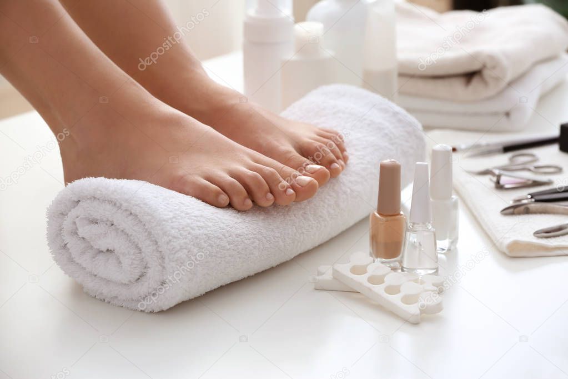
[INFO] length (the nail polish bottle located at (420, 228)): 0.078 metres.
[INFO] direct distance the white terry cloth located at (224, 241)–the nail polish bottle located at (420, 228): 0.137 metres.
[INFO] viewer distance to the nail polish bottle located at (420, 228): 0.699 metres.
